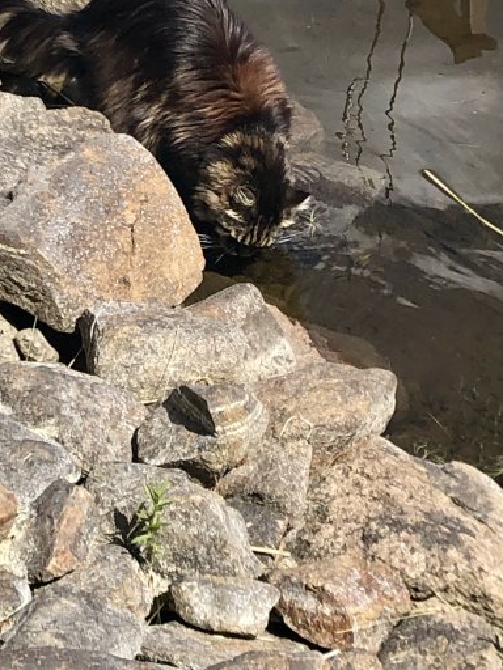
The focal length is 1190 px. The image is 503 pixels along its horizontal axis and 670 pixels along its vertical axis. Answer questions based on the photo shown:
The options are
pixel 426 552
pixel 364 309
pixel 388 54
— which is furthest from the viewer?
pixel 388 54

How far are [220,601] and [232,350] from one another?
119cm

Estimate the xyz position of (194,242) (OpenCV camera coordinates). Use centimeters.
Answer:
(-24, -40, 509)

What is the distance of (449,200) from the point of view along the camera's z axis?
6012 millimetres

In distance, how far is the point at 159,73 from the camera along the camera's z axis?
6.05m

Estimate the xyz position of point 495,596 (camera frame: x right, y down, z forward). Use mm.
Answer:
(710, 759, 3508)

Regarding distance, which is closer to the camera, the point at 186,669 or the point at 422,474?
the point at 186,669

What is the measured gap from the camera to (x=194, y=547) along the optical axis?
3299mm

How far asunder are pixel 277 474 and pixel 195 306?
39.5 inches

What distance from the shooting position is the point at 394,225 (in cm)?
589

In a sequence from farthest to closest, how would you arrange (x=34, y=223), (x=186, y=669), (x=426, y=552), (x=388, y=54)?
1. (x=388, y=54)
2. (x=34, y=223)
3. (x=426, y=552)
4. (x=186, y=669)

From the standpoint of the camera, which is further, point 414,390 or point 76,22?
point 76,22

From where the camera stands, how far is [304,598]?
3409mm

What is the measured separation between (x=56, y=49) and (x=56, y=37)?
0.21 ft

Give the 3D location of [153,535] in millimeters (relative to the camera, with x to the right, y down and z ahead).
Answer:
(-269, 553, 3293)

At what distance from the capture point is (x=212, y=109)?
600 cm

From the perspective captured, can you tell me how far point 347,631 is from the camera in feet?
11.2

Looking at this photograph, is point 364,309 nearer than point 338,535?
No

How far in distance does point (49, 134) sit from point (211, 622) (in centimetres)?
278

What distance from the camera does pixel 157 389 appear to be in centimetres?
407

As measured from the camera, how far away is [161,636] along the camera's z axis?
3116 millimetres

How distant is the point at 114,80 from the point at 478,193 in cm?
196

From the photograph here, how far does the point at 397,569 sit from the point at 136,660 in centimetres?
93
